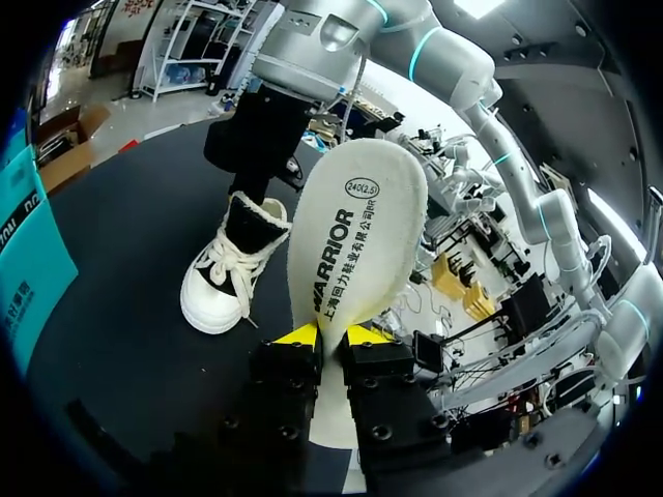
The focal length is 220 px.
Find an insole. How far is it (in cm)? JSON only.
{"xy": [357, 237], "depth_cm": 9.8}
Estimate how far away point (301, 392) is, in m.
0.063
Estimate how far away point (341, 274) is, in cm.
10.0
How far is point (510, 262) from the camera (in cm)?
450.8
